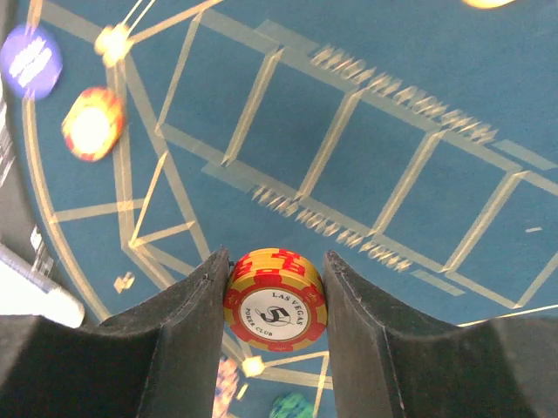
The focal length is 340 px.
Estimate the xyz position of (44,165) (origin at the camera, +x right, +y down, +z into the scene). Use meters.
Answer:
(-0.204, -0.040, 0.292)

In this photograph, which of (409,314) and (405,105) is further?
(405,105)

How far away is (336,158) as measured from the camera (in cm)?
25.2

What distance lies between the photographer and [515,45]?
216mm

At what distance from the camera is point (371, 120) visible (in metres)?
0.24

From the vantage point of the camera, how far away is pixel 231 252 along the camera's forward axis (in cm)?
28.6

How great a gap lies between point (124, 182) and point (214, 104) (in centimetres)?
10.2

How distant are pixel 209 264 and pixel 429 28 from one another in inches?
8.26

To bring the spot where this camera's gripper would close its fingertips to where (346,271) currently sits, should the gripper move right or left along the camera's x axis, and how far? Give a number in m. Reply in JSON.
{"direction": "right", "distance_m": 0.024}

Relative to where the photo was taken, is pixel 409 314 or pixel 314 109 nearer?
pixel 409 314

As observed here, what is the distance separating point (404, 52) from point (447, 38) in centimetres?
2.7

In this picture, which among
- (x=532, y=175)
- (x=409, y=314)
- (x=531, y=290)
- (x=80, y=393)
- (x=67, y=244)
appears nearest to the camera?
(x=80, y=393)

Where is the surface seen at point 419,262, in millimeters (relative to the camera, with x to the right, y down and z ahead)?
(108, 39, 263)

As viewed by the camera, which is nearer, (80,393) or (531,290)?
(80,393)

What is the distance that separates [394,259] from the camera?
26.6cm

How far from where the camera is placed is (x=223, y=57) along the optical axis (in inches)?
9.67

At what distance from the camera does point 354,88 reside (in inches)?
9.36

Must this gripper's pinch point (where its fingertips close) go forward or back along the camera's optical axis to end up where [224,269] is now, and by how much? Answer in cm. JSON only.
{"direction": "back", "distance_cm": 2.0}

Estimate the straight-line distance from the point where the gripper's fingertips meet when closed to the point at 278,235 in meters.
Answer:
0.13

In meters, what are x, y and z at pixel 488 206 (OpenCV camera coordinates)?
(0.151, -0.004, 0.244)

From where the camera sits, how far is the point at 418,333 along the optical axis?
0.06m

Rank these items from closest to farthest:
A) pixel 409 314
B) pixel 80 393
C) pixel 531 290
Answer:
pixel 80 393
pixel 409 314
pixel 531 290

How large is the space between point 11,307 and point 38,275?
0.127 ft

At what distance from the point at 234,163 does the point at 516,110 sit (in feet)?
0.66

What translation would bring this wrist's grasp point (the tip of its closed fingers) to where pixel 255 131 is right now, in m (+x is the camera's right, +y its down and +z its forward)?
(-0.017, -0.080, 0.107)

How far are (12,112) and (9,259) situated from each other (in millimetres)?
136

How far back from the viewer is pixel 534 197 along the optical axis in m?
0.24
